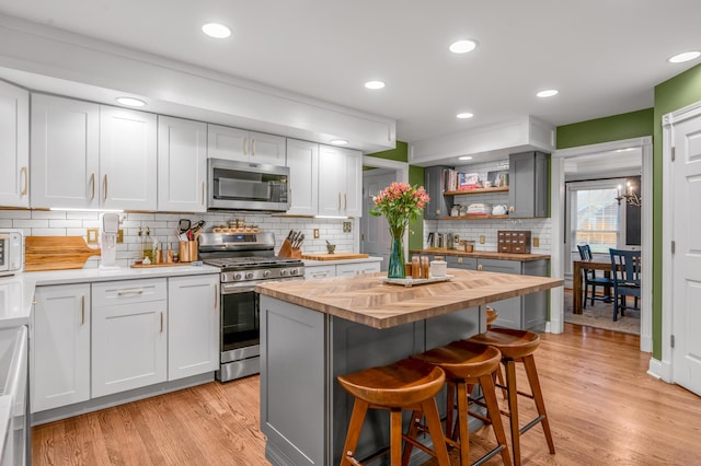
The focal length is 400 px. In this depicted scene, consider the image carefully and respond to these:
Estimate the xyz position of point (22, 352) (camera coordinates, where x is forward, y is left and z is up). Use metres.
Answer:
(1.20, 0.98, -0.36)

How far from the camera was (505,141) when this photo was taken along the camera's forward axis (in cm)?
460

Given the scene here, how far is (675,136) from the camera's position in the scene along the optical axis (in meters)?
3.21

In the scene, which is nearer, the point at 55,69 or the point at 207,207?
the point at 55,69

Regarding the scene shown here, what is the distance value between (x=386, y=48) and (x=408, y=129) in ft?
7.30

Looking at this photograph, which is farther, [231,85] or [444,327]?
[231,85]

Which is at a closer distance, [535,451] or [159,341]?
[535,451]

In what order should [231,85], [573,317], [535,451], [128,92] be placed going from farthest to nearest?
[573,317] > [231,85] > [128,92] > [535,451]

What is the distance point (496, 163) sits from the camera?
5.51 metres

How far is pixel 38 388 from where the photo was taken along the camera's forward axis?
249cm

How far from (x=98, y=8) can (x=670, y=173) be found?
13.9 ft

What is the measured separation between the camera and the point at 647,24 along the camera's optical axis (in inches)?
96.4

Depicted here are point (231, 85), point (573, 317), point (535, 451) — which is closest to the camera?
point (535, 451)

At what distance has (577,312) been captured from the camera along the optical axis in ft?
18.7

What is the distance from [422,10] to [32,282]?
279 cm

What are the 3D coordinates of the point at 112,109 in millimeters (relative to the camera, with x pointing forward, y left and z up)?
(3033, 1798, 930)

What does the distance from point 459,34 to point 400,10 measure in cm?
49

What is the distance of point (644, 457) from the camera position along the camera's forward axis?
2.19m

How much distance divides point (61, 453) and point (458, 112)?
421cm

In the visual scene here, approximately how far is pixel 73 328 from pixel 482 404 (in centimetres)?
260

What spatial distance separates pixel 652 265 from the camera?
3.78m

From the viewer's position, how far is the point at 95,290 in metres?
2.70

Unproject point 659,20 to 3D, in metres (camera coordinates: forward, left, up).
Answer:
(2.40, -1.85, 1.27)
